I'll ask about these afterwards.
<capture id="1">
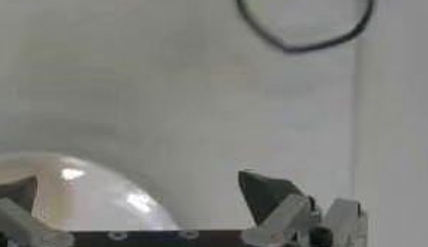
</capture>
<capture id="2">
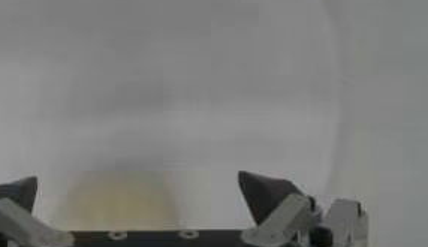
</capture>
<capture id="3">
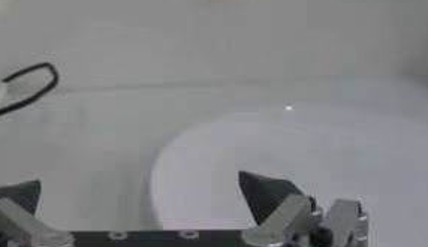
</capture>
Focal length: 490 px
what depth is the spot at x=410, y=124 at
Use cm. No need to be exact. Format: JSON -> {"value_cm": 54}
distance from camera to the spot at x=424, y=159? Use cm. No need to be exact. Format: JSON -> {"value_cm": 51}
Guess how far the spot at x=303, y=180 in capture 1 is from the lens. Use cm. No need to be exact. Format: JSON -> {"value_cm": 50}
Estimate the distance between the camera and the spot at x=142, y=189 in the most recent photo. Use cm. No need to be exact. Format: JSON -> {"value_cm": 47}
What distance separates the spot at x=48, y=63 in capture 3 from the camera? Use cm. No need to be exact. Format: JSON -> {"value_cm": 65}
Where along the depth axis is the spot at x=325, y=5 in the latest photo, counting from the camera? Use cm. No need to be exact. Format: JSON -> {"value_cm": 70}
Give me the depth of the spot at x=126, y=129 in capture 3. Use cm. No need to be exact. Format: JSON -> {"value_cm": 58}
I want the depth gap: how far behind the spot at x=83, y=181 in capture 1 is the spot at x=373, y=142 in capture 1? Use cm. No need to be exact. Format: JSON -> {"value_cm": 14}
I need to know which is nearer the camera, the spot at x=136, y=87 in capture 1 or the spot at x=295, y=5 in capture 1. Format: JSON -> {"value": "spot at x=136, y=87 in capture 1"}
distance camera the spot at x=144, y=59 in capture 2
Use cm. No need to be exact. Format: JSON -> {"value_cm": 30}
